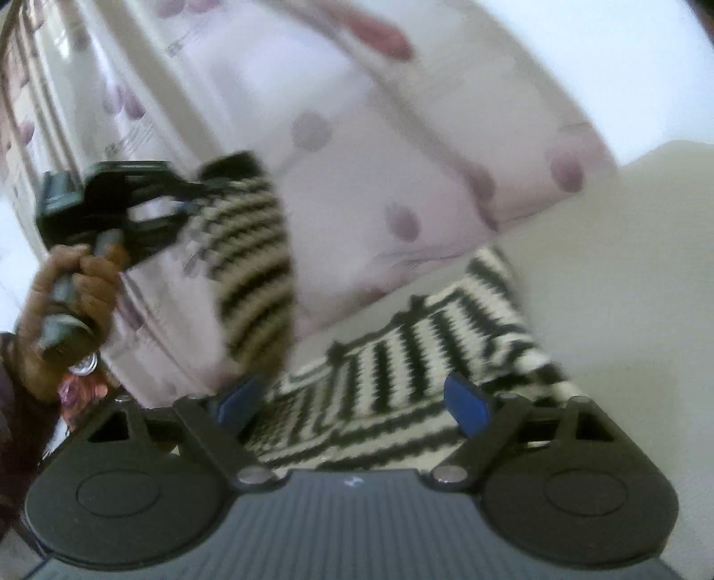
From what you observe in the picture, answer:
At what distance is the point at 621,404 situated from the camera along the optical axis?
132 millimetres

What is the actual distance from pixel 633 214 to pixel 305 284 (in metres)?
0.580

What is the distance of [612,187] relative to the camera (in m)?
0.346

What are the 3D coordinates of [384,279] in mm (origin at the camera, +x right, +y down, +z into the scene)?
(61, -34, 629)

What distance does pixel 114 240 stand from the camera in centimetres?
25.4

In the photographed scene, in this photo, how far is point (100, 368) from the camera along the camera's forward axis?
99.6cm

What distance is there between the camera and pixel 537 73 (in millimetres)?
366

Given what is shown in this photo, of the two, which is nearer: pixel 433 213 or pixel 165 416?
pixel 165 416

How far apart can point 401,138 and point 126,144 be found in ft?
2.436

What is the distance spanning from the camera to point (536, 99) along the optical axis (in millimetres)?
388

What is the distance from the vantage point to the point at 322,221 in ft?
1.989

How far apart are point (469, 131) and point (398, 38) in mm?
188

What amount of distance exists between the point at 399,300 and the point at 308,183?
266 mm

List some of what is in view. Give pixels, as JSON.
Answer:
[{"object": "small black-and-cream striped knit", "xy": [415, 357]}]

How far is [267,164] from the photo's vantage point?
1.902 feet

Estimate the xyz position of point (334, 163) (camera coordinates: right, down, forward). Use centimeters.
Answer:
(-3.0, -23.4, 55.2)

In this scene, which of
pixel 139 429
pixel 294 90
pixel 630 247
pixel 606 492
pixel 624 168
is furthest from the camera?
pixel 294 90
